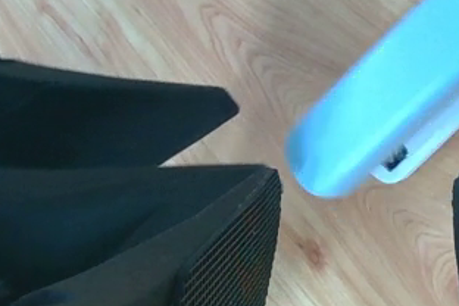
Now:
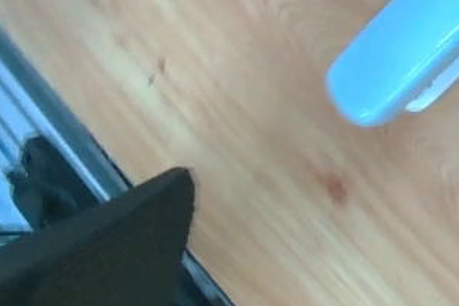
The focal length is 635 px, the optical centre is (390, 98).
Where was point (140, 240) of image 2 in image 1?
on the gripper
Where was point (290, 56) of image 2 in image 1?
[272, 118]
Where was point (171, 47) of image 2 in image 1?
hidden
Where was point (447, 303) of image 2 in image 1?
out of view
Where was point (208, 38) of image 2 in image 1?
hidden
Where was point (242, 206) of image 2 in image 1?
hidden
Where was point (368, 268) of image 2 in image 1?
out of view
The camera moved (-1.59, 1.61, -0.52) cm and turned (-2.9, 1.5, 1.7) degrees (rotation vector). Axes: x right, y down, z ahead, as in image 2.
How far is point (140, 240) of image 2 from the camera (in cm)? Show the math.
In image 1: it moves with the camera, so can't triangulate
Estimated depth ≈ 11.7 cm
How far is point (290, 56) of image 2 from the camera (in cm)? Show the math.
In image 1: (272, 118)
Lens distortion: small
Corrected for the turn = (272, 118) rotated by (2.9, -1.5, -1.7) degrees = (255, 90)
Disparity in x = 255 − 290 = -35 px
Pixels from centre = 255 − 390 = -135 px
Depth = (focal length × move right − pixels from centre × move ahead) ÷ disparity = (635 × (-1.59) − (-135) × (-0.52)) ÷ (-35) = (-1009.65 − 70.2) ÷ (-35) = -1079.85 ÷ (-35) = 30.9 cm
